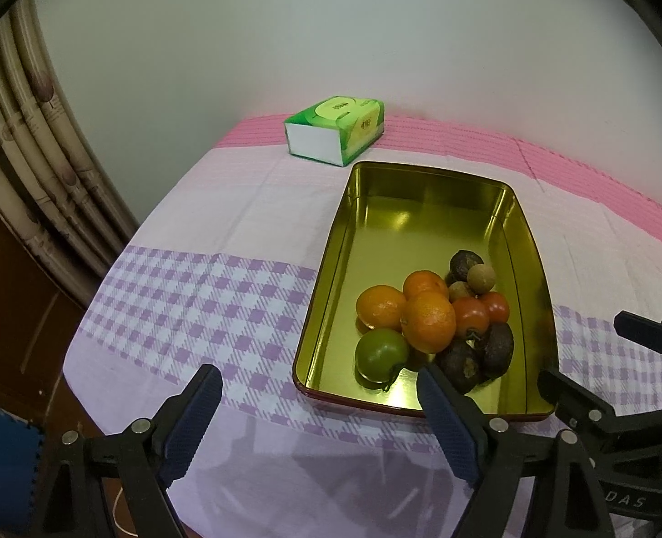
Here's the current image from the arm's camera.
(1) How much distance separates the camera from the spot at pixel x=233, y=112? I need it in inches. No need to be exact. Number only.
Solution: 21
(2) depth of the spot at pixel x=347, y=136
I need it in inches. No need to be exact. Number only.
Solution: 13
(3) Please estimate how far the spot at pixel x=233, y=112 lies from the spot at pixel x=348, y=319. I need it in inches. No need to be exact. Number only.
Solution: 22
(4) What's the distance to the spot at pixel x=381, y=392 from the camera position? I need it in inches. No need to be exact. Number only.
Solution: 7
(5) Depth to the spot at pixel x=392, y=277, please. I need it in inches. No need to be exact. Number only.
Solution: 10
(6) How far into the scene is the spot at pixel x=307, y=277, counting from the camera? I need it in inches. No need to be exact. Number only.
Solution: 10
